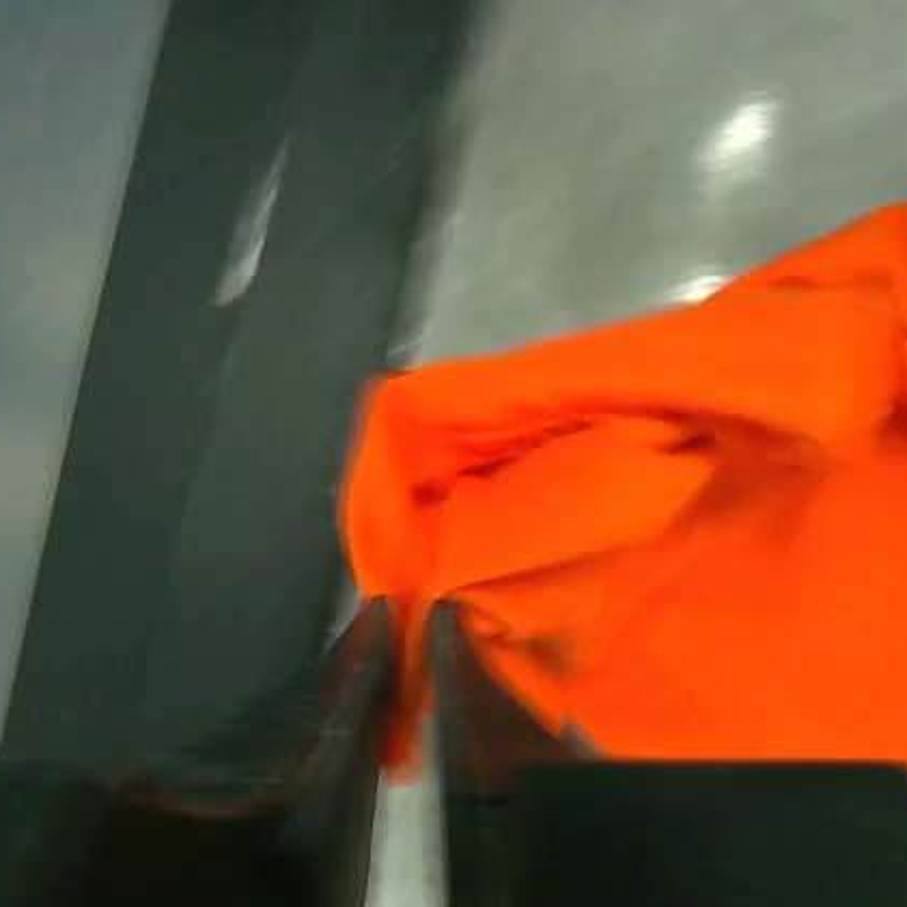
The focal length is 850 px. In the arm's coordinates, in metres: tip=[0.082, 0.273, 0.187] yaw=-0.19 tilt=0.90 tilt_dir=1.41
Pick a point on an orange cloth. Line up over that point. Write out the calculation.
Orange cloth: at (793, 515)
Where the gripper would land: (449, 570)
Gap right in the picture ≈ 0.130 m
Gap up in the picture ≈ 0.021 m
Picture right, in the arm's axes = (cos(yaw), sin(yaw)) = (cos(-0.19), sin(-0.19)) = (0.982, -0.189)
Picture up, in the arm's axes = (-sin(yaw), cos(yaw)) = (0.189, 0.982)
Move = gap right × picture right + gap up × picture up = 0.130 × (0.982, -0.189) + 0.021 × (0.189, 0.982) = (0.132, -0.004) m
New position = tip + move = (0.082, 0.273) + (0.132, -0.004) = (0.214, 0.269) m
Length of the move = √(0.132² + (-0.004)²) = 0.132 m
Lined up before the move (within 0.02 m)? 0.132 ≥ 0.02, so no
